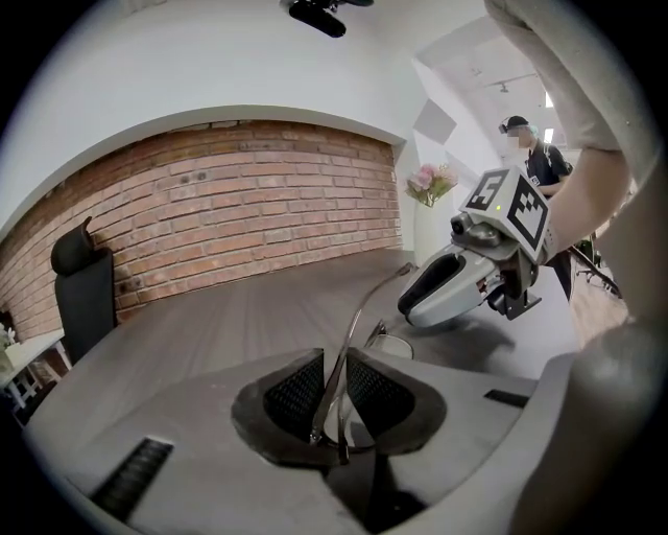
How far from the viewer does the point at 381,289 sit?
0.338 metres

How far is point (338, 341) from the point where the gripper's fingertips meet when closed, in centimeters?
9.5

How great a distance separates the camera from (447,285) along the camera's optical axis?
0.443ft

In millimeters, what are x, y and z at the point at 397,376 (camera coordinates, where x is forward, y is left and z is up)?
(62, -29, -50)

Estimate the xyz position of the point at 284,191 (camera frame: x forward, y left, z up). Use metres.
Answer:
(0.645, 0.228, 0.340)

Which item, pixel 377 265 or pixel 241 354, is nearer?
pixel 241 354

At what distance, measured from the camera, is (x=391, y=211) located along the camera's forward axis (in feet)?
3.178

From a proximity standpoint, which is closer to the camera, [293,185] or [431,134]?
[293,185]

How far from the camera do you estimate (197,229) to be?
497 millimetres

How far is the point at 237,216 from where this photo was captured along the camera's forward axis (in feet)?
1.864

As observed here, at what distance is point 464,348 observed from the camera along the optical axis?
5.45 inches

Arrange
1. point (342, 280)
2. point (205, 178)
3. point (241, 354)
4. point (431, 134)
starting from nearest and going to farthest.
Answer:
point (241, 354), point (342, 280), point (205, 178), point (431, 134)

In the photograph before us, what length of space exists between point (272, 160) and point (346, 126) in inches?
16.39

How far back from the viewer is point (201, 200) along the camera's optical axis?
48.7 cm

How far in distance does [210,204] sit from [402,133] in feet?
3.636

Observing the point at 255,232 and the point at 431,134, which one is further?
the point at 431,134

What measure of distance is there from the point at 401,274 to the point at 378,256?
299mm

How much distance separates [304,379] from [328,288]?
30.6 centimetres

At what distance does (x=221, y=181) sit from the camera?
51.3 cm

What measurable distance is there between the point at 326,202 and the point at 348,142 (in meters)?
0.400

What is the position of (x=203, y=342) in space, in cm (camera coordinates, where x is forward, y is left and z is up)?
(20.0, 21.8, -12.3)

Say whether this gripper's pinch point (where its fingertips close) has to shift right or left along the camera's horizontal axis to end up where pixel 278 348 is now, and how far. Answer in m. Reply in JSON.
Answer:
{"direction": "left", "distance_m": 0.084}

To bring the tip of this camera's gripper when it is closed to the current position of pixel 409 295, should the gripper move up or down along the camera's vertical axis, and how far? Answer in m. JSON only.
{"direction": "up", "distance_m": 0.020}

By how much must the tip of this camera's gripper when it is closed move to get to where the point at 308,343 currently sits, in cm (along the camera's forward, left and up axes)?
(8.5, 4.4, -4.7)

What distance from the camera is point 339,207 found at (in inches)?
30.96

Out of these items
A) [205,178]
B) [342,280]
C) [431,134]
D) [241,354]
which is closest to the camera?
[241,354]

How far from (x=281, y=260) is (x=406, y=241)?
2.684 feet
